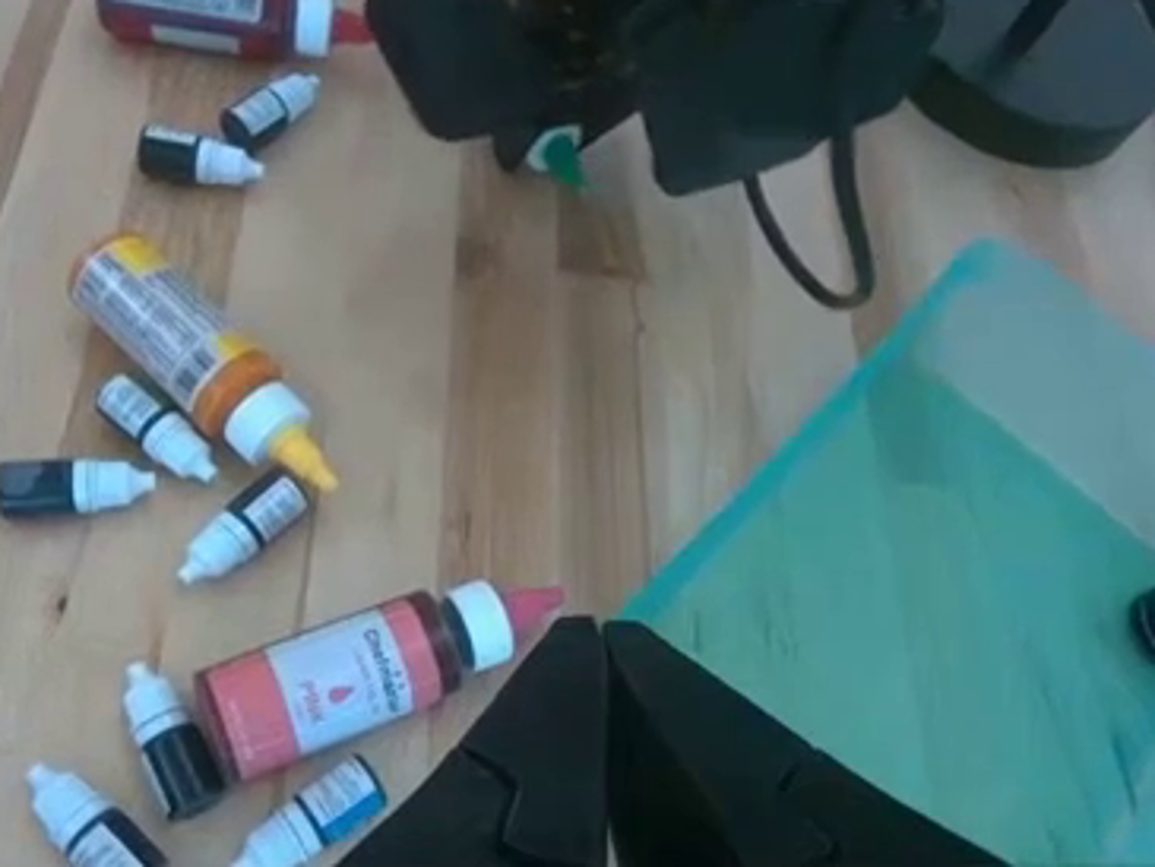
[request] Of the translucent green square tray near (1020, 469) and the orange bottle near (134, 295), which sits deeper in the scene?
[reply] the translucent green square tray
